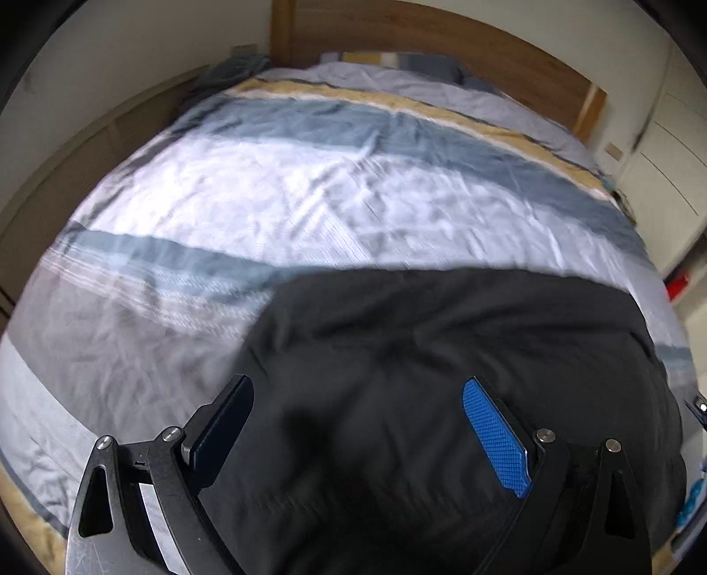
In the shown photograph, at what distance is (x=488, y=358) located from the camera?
223 mm

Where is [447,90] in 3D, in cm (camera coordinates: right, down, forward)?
(36.6, -87.4, 83.2)

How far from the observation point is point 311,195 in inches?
14.85

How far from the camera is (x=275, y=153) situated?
0.444 metres

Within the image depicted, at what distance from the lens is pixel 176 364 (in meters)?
0.216

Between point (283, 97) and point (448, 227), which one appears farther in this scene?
point (283, 97)

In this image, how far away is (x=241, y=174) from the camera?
39.5 centimetres

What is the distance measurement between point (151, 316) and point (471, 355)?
33.1cm

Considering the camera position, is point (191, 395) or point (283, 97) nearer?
point (191, 395)

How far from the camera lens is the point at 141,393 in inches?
7.50

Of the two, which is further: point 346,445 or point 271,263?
point 271,263

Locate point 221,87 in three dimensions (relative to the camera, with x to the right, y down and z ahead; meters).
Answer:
(-0.647, -0.998, 0.854)

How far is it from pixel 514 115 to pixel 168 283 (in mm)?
1298

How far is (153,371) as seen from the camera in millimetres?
205

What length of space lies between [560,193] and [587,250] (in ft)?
0.865

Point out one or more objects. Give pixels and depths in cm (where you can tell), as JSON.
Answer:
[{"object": "wooden headboard", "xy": [442, 48]}, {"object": "wooden side panel", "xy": [66, 176]}, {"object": "large black padded jacket", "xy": [442, 376], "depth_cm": 21.5}]

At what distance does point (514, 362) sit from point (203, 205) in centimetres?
44.5

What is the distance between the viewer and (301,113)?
0.582 metres
